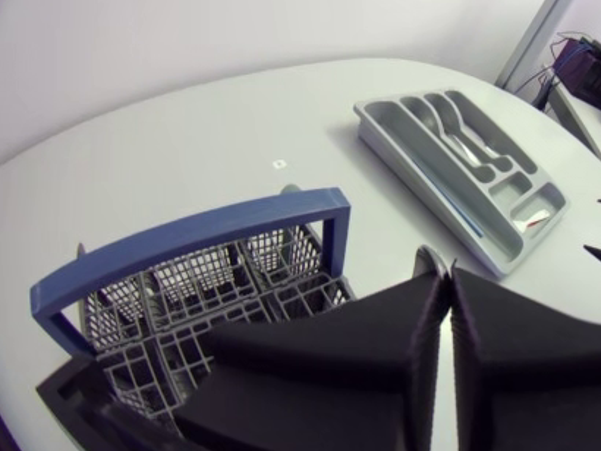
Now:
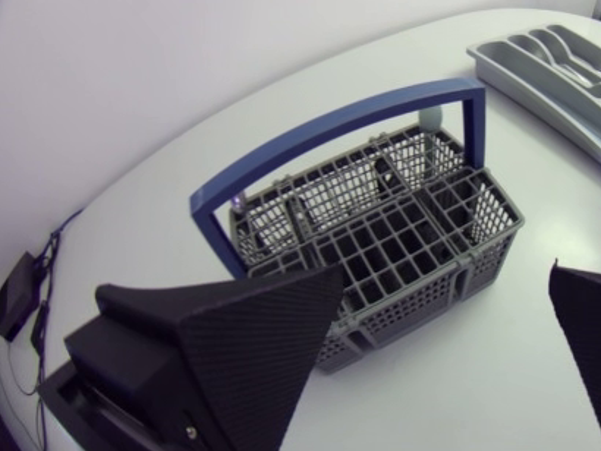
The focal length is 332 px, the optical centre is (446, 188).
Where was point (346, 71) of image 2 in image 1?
[227, 101]
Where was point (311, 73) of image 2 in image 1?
[192, 96]
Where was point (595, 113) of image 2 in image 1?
[477, 198]
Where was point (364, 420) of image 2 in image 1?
out of view
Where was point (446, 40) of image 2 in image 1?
[335, 86]
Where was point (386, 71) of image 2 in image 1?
[267, 110]
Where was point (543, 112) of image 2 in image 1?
[420, 190]
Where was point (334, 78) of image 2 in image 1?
[213, 107]
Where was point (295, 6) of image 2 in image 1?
[194, 16]
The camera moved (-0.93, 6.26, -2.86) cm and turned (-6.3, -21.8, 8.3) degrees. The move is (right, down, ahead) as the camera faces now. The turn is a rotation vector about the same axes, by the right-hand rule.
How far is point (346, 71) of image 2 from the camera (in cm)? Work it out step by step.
In image 1: (227, 101)
Lens distortion: too large to triangulate
Depth ≈ 60.2 cm
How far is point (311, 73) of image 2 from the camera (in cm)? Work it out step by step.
In image 1: (192, 96)
Lens distortion: too large to triangulate
Depth ≈ 59.6 cm
